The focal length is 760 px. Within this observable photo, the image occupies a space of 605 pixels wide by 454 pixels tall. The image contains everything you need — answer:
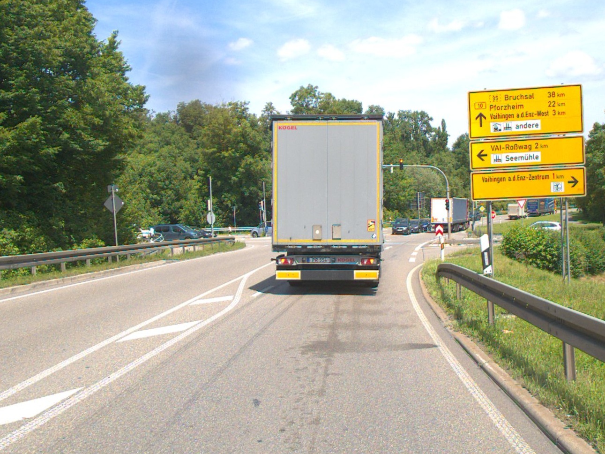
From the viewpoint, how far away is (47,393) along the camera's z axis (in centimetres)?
706

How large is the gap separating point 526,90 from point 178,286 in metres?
10.5

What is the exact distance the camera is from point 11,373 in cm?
817

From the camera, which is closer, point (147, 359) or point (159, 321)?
point (147, 359)

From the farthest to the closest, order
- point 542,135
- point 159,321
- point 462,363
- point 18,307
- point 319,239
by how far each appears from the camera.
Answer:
1. point 542,135
2. point 319,239
3. point 18,307
4. point 159,321
5. point 462,363

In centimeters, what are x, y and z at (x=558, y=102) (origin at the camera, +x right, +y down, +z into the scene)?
(682, -314, 1992)

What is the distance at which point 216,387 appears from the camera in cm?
740

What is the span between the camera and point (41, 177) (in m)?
27.2

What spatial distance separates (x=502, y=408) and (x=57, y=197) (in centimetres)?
2218

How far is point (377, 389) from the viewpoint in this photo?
23.8ft

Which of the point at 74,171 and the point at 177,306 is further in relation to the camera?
the point at 74,171

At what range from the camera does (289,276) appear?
1709 centimetres

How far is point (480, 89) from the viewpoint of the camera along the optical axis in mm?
20524

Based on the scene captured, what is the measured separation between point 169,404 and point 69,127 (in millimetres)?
21446

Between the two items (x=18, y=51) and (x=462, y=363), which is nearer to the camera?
(x=462, y=363)

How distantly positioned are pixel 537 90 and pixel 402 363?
13358 millimetres

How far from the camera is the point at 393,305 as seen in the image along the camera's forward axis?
50.0 feet

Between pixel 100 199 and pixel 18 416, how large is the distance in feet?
92.6

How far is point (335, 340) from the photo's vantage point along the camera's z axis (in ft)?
33.7

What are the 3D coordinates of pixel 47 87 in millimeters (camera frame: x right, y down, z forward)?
(-8252, -4309, 24811)

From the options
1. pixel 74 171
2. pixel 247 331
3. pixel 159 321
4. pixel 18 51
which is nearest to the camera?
pixel 247 331

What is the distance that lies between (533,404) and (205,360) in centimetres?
404

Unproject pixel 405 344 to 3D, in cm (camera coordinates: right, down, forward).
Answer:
(139, 150, 1011)
